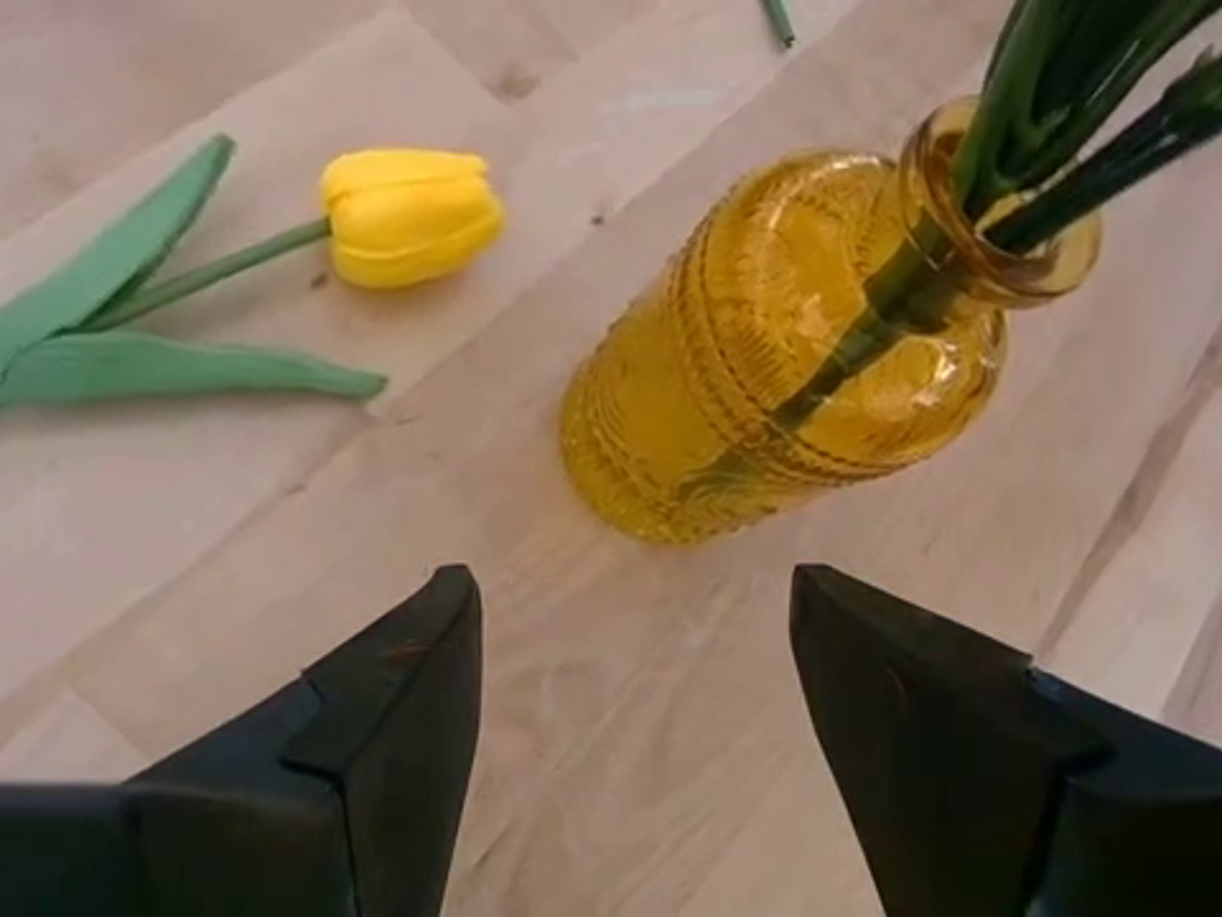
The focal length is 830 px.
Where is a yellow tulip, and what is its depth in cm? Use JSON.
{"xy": [403, 212], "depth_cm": 19.9}
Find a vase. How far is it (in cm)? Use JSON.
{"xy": [780, 357], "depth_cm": 14.4}
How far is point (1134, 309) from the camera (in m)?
0.307
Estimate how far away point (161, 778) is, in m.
0.059
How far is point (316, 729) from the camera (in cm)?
6.4
